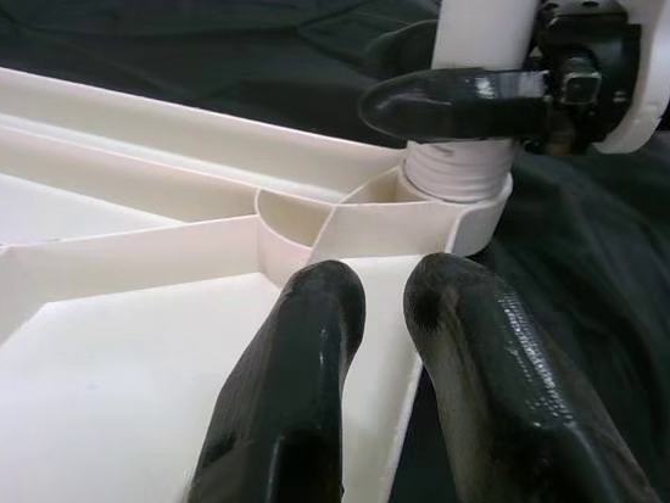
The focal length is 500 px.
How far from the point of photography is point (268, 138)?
0.782 feet

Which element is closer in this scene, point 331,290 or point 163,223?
point 331,290

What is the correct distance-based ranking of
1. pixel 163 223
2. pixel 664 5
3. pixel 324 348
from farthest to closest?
pixel 163 223 → pixel 664 5 → pixel 324 348

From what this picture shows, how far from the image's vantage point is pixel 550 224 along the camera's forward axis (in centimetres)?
27.4

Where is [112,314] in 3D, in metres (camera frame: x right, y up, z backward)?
(-0.089, -0.025, -0.200)

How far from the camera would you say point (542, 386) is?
0.198ft

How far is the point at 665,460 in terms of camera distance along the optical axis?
0.197m

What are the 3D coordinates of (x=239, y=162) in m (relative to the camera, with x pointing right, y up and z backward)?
(-0.048, 0.044, -0.249)

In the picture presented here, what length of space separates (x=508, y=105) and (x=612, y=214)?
148mm

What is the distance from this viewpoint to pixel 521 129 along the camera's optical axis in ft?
0.621

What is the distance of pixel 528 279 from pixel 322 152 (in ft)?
0.401

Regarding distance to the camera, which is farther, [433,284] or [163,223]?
[163,223]

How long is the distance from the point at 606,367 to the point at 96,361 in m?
0.213

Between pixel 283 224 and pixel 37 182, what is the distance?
131 mm

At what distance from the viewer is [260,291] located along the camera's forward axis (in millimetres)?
214

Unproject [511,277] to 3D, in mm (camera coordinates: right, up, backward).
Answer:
(90, -13, -252)

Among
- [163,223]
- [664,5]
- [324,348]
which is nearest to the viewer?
[324,348]

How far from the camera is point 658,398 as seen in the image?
0.703 ft

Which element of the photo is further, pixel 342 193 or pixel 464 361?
pixel 342 193

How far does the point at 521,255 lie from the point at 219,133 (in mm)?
168

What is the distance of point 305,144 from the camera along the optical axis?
236 millimetres

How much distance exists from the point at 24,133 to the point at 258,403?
9.51 inches

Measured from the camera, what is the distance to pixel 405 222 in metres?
0.217
